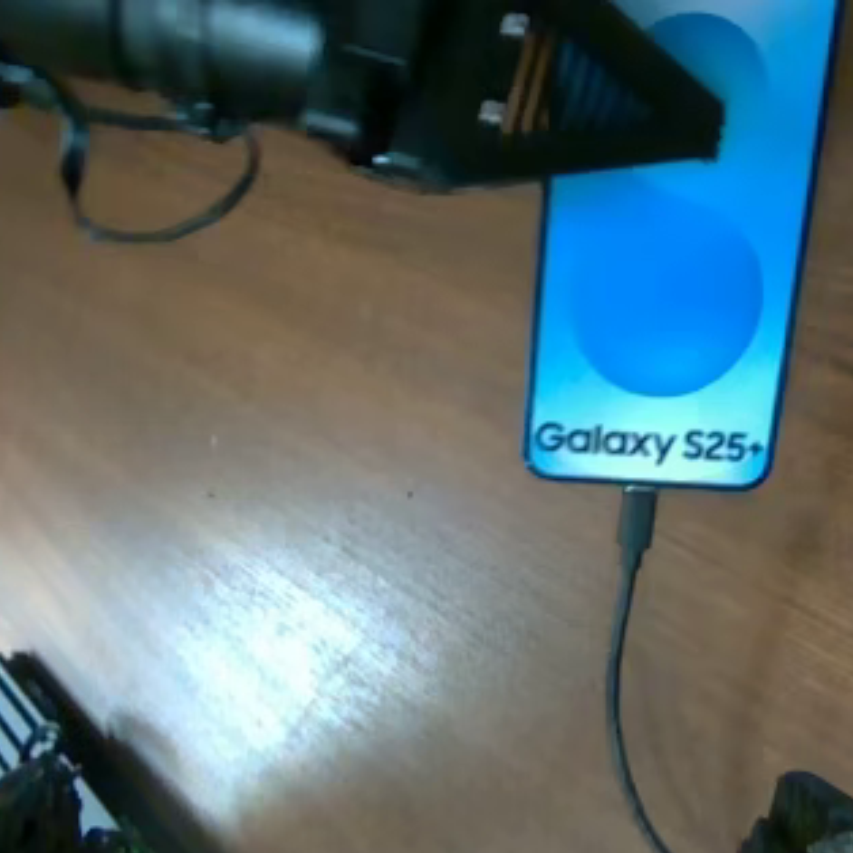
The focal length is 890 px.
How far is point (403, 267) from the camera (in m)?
0.400
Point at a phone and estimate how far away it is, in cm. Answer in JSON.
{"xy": [675, 234], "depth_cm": 24.3}
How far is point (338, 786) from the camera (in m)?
0.392
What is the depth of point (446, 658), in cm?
36.3
